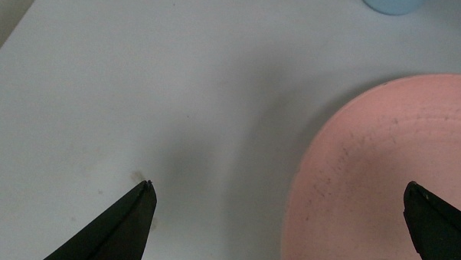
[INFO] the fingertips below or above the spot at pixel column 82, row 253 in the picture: above
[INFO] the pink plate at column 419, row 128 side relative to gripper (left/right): right
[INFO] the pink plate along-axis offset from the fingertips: 0.100m
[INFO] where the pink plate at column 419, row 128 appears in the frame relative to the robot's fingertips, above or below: above
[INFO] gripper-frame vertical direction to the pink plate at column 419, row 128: down
